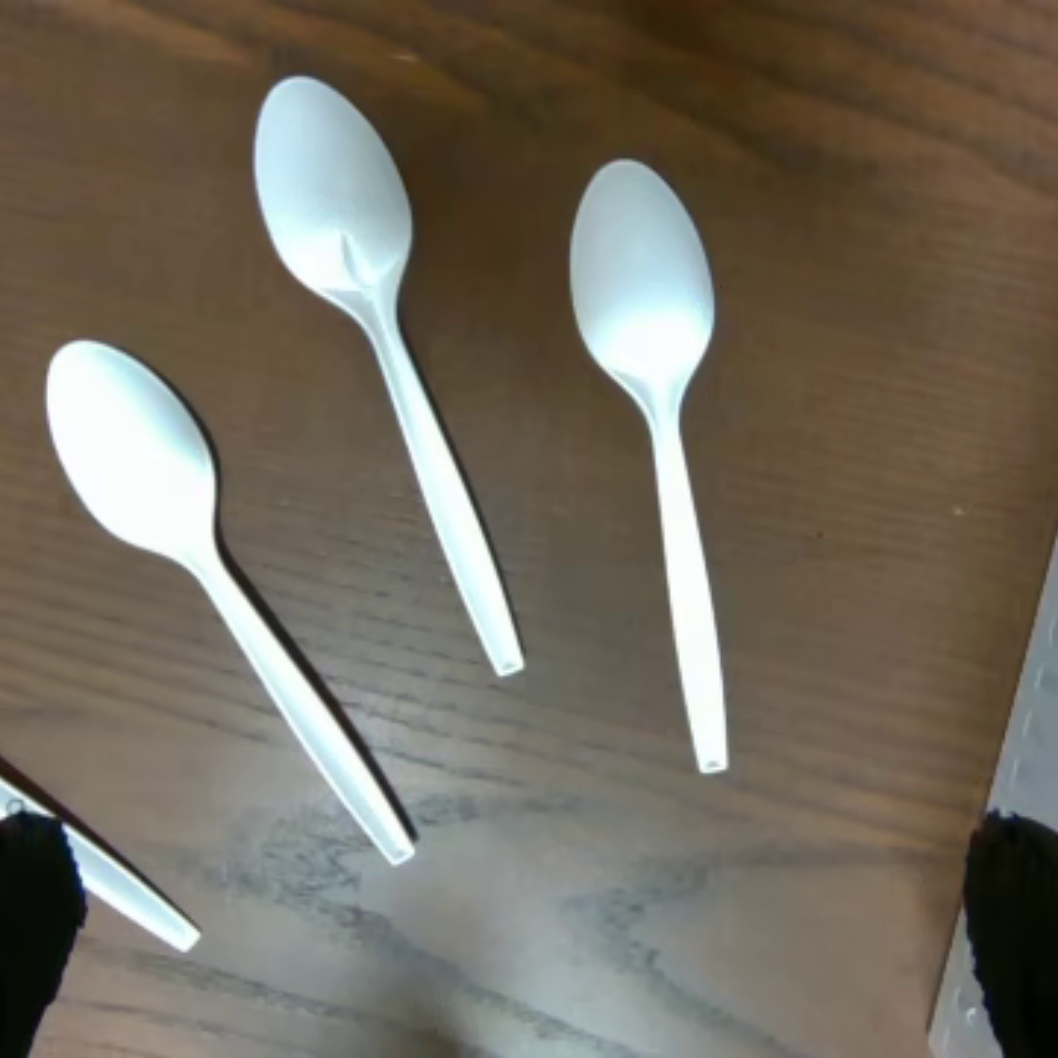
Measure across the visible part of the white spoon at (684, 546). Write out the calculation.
Actual span: about 16.9 cm
Endpoints: (620, 161), (721, 767)
Span in the image = sqrt((721 - 620)^2 + (767 - 161)^2) = 614 px
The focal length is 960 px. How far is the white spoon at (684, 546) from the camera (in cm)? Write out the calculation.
Depth = focal length * actual span / span in the image = 960 * 16.9 / 614 = 26.4 cm
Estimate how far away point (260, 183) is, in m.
0.249
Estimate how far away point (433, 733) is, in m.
0.271
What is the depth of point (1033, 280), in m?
0.260
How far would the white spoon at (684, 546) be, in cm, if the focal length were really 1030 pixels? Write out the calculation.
Depth = focal length * actual span / span in the image = 1030 * 16.9 / 614 = 28.4 cm
